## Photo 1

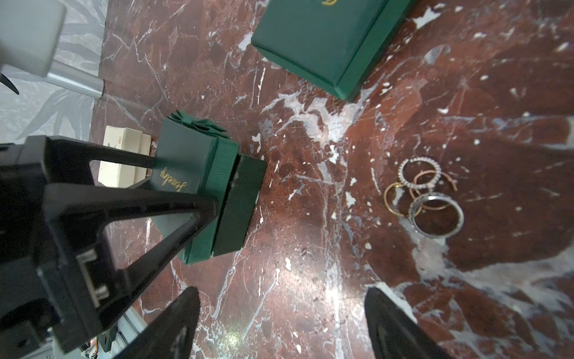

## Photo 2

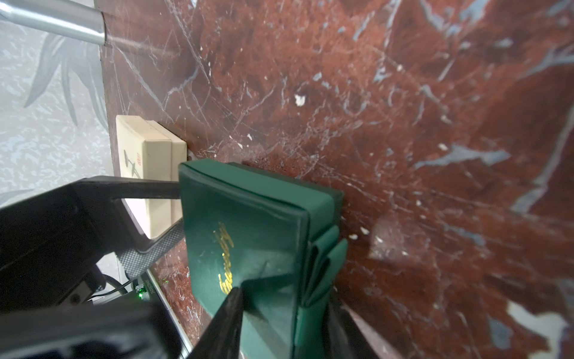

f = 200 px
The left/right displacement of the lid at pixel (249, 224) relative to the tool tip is 1.3 cm left.
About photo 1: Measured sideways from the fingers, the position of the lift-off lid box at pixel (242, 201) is 3.3 cm left.
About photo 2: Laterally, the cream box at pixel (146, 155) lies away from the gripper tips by 10.8 cm left.
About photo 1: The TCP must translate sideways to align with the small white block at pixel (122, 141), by 22.1 cm left.
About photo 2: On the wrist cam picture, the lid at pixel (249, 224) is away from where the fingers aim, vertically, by 3.7 cm up.
